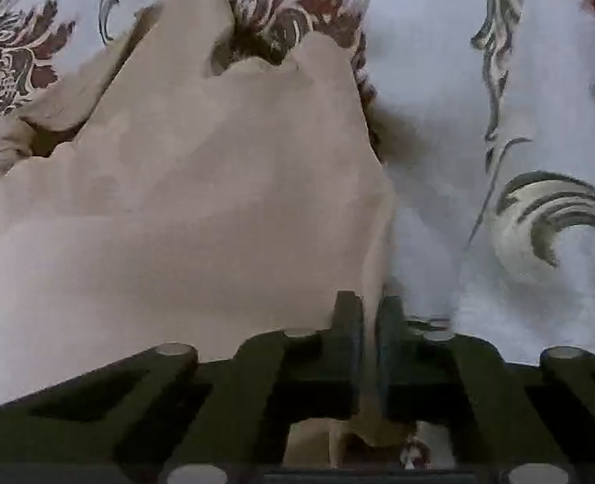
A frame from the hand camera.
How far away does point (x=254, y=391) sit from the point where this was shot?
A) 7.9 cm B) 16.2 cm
A)
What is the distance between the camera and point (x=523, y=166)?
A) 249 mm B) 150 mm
B)
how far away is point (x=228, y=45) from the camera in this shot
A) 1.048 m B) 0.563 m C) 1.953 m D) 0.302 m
D)
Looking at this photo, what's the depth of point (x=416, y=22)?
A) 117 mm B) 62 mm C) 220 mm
C)
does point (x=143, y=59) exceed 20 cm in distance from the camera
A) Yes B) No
A)
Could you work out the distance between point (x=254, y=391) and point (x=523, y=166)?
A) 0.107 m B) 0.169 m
A)
